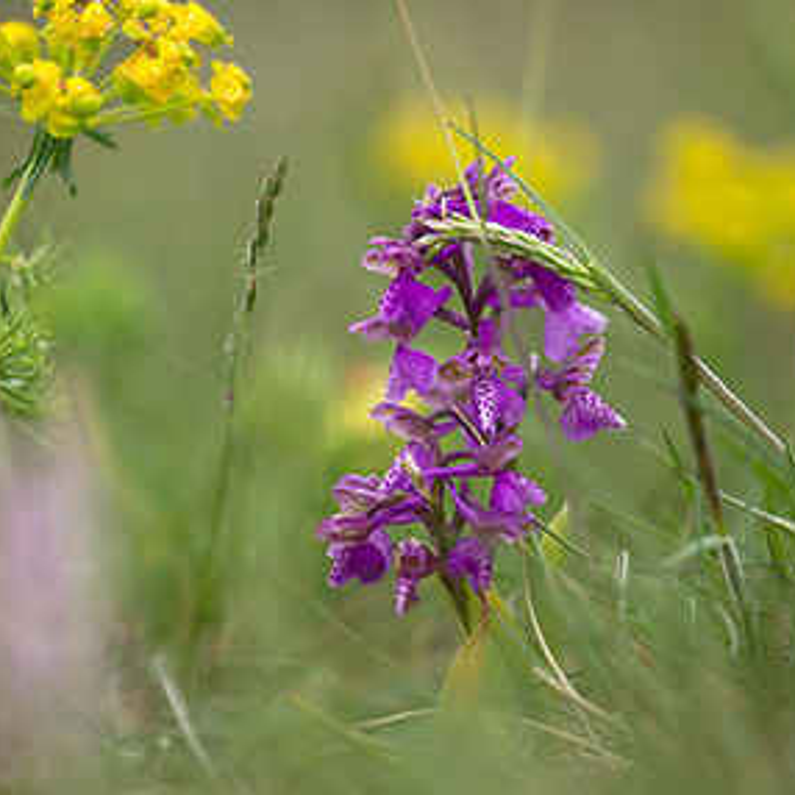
How far back from the lens is the green stem at [640, 318]? -> Close to 31.4 centimetres.
What is the distance between the camera and the purple petal at [401, 309]? -> It's 31.1 centimetres away.
What depth does the camera see the spot at pixel [365, 660] at? -> Depth: 40.2 centimetres.
What's farther from the viewpoint: the spot at pixel [168, 76] or the spot at pixel [343, 443]? -> The spot at pixel [343, 443], it's more distant.
